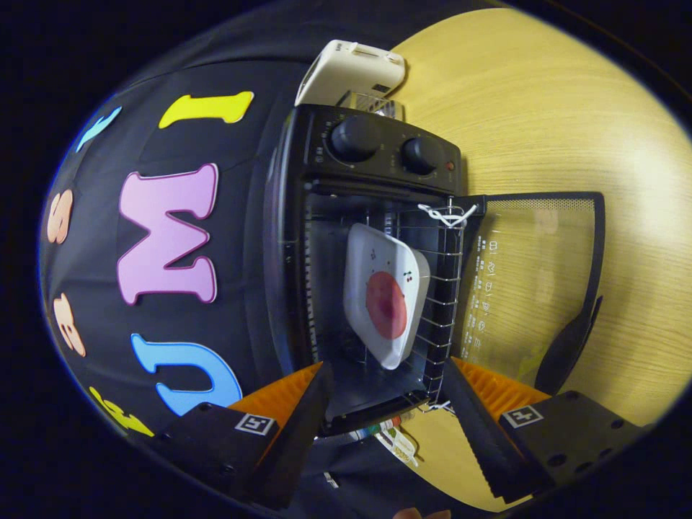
* **nearest to cam (point (x=533, y=378)|point (x=241, y=220)):** point (x=533, y=378)
* **nearest to cam (point (x=371, y=386)|the toaster oven near (x=388, y=171)):** the toaster oven near (x=388, y=171)
* **nearest to cam (point (x=355, y=157)|point (x=492, y=334)):** point (x=355, y=157)
* **nearest to cam (point (x=368, y=408)|point (x=398, y=426)):** point (x=368, y=408)
